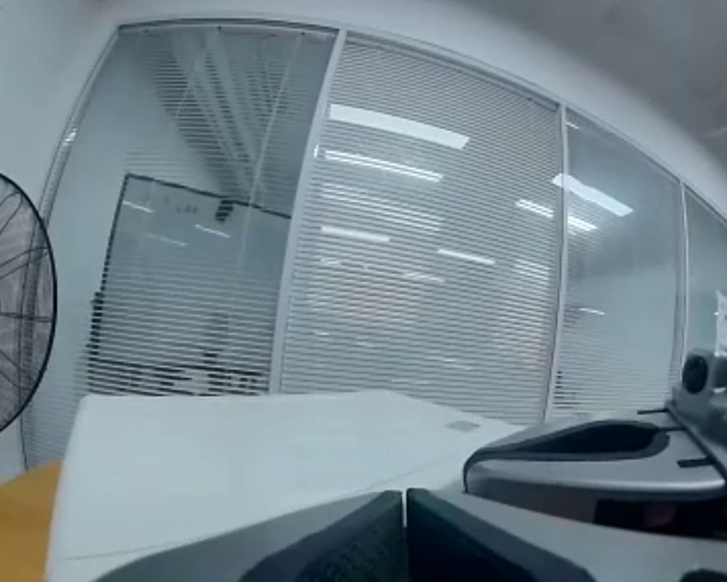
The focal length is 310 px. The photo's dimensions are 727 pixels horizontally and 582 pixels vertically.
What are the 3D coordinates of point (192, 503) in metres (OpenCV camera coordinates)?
(-0.084, 0.098, 0.118)

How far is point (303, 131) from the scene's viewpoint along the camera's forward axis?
1093mm

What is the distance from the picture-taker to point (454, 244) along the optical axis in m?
1.10

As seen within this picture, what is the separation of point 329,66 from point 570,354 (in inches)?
60.48

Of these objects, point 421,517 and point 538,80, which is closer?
point 421,517

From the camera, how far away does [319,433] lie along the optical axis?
0.832 ft

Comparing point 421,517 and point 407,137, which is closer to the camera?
point 421,517

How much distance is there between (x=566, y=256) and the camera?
116.0cm

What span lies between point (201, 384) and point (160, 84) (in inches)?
46.86

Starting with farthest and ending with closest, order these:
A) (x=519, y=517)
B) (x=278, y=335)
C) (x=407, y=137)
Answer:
(x=407, y=137)
(x=278, y=335)
(x=519, y=517)

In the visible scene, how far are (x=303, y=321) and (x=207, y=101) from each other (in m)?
0.93

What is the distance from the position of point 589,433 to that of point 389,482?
0.12 meters

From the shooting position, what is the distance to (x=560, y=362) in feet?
3.61

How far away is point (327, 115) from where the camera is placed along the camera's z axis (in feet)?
3.57

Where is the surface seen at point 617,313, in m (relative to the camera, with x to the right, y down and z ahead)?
(1.202, 0.076, 1.181)

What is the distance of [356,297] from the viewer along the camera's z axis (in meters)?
1.03

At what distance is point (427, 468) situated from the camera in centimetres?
19.3

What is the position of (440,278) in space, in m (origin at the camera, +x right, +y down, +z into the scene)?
(0.271, -0.047, 1.076)

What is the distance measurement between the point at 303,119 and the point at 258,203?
0.36 meters

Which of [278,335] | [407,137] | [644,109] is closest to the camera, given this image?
[278,335]

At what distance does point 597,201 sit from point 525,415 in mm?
1074

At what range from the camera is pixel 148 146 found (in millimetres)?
1025

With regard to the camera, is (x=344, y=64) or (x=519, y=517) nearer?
(x=519, y=517)
